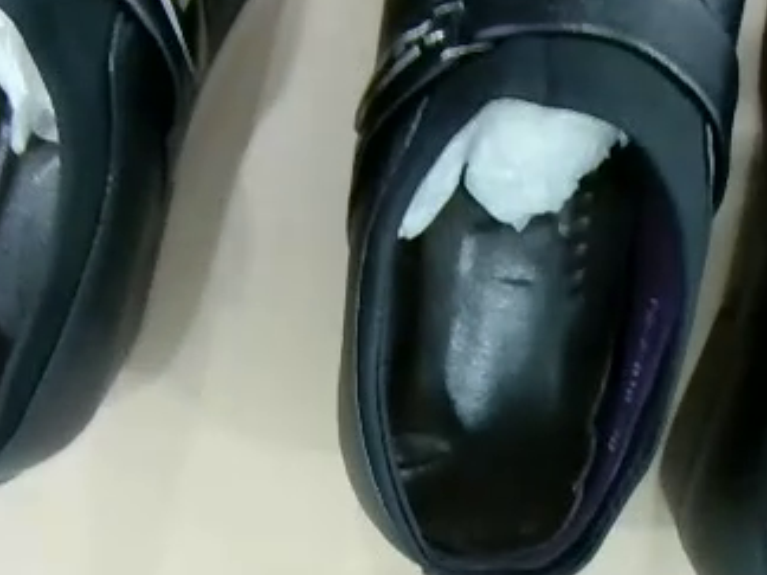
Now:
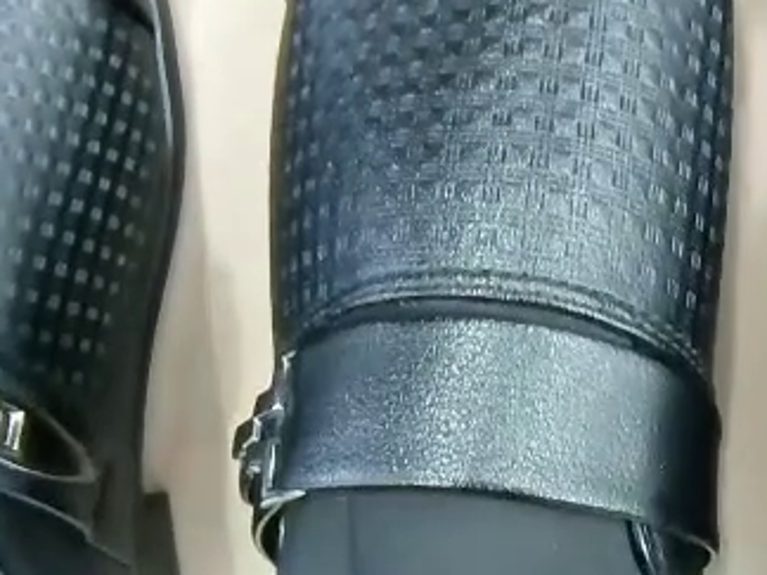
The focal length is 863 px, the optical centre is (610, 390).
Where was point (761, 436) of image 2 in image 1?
hidden
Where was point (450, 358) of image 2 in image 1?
out of view
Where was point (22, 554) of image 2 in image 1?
[134, 106]
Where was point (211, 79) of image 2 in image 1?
out of view
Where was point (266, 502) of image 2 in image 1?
[447, 56]
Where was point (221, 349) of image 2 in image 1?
[277, 53]
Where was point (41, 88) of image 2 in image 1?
out of view
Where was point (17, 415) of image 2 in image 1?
out of view
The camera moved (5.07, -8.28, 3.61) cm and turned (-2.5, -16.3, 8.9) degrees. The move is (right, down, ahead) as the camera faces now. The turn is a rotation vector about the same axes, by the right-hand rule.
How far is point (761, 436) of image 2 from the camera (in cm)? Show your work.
Match in image 1: hidden, so can't triangulate
Depth by eye ≈ 20.5 cm
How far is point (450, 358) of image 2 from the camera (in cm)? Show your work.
Match in image 1: out of view, so can't triangulate
Depth by eye ≈ 10.8 cm
